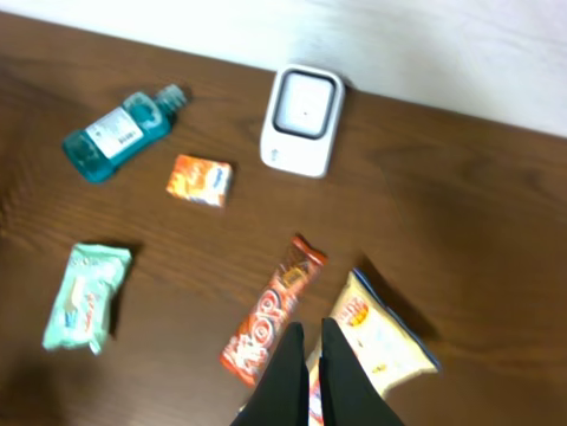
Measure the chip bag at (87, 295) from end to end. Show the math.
Actual span ≈ 12.2 cm
Edges: (71, 348), (102, 246)
Span in pixels = √((102 − 71)² + (348 − 246)²) = 107 px
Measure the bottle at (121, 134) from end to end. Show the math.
Actual span ≈ 17.7 cm
Edges: (74, 166), (183, 93)
Span in pixels = √((183 − 74)² + (166 − 93)²) = 131 px
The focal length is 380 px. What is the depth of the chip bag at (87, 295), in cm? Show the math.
Depth = focal length × actual span / span in pixels = 380 × 12.2 / 107 = 43.3 cm
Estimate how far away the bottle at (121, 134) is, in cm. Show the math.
Depth = focal length × actual span / span in pixels = 380 × 17.7 / 131 = 51.3 cm
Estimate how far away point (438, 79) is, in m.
0.535
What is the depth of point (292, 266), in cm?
48.0
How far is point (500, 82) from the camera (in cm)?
51.0
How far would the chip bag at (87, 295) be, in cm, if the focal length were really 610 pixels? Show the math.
Depth = focal length × actual span / span in pixels = 610 × 12.2 / 107 = 69.6 cm
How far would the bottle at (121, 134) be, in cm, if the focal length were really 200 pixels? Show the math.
Depth = focal length × actual span / span in pixels = 200 × 17.7 / 131 = 27.0 cm
